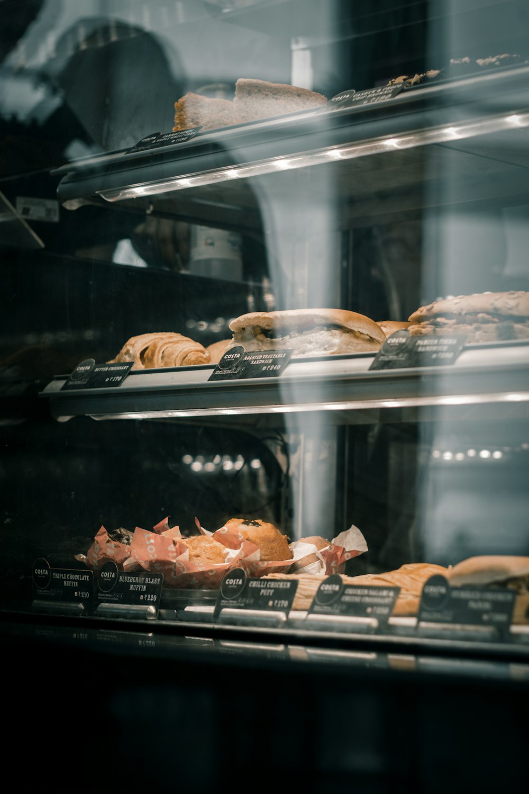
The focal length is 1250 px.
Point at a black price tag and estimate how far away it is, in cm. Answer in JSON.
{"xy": [417, 351], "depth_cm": 120.0}
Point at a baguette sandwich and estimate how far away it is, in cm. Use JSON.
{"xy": [307, 331], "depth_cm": 134.1}
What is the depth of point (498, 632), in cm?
106.5
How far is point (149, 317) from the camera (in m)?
1.61
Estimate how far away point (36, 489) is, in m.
1.51
